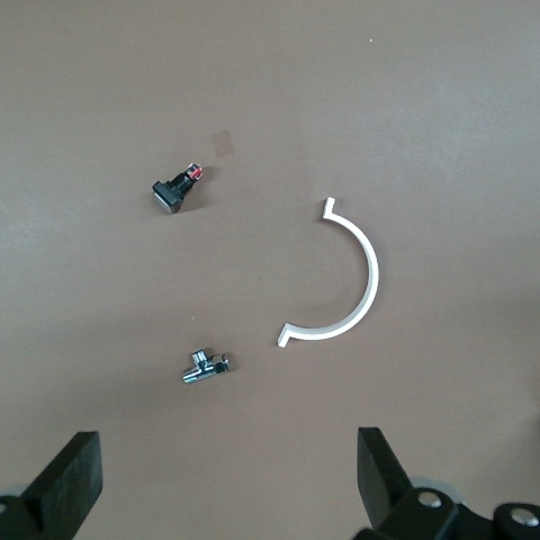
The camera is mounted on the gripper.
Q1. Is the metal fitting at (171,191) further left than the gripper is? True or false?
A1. true

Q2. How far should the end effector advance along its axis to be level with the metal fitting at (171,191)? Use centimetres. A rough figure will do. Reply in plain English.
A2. Counting only the direction the gripper points, the metal fitting at (171,191) is ahead of the jaw tips by 35 cm.

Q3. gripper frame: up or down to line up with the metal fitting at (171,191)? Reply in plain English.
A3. For pointing at the metal fitting at (171,191), the required vertical shift in the gripper frame is up.

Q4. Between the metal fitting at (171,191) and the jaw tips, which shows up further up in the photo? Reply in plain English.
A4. The metal fitting at (171,191) is further up in the photo.

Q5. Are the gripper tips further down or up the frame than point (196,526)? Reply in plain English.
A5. In the frame, the gripper tips appear further up.

